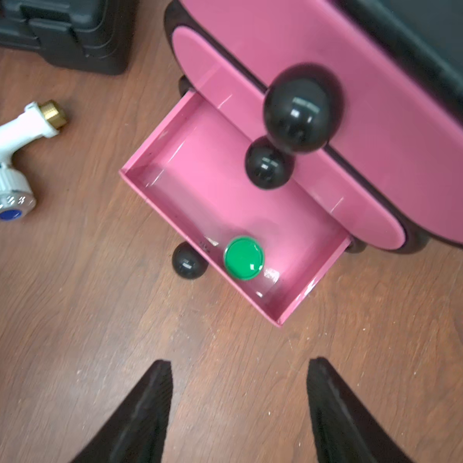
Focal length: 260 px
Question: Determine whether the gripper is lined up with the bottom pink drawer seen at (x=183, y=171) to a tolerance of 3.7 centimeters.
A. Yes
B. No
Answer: B

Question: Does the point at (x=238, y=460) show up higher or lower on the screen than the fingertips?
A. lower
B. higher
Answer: A

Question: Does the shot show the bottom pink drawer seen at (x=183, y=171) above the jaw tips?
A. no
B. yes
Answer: B

